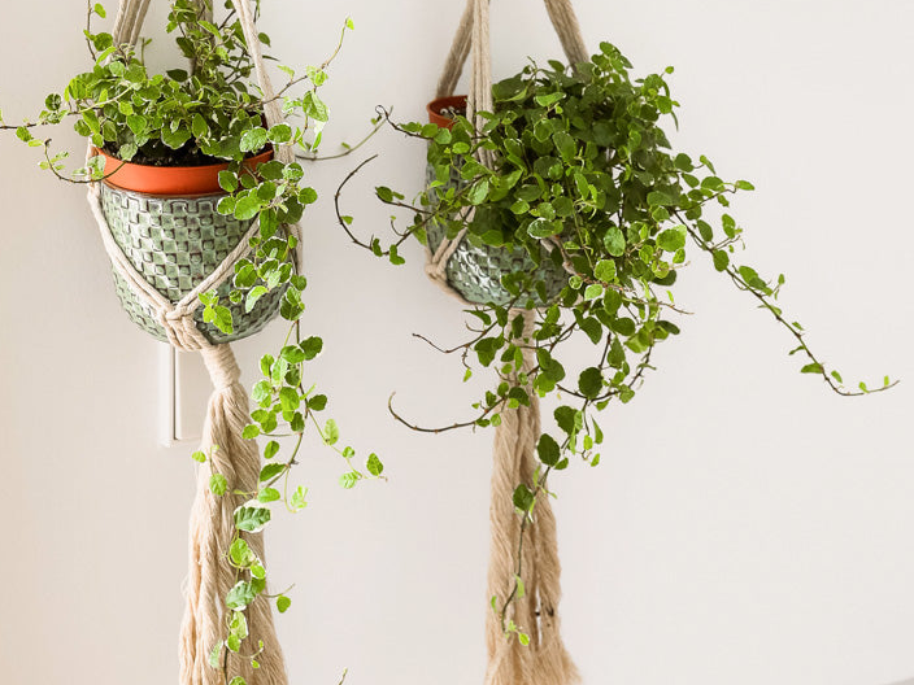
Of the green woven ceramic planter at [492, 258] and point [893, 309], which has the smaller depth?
The green woven ceramic planter at [492, 258]
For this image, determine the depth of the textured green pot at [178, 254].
Approx. 1.45 meters
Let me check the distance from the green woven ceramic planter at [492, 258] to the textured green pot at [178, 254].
Approx. 0.21 meters
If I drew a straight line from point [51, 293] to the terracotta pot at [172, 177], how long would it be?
Approx. 0.16 meters
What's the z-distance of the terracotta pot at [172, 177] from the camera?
Approx. 1.44 meters
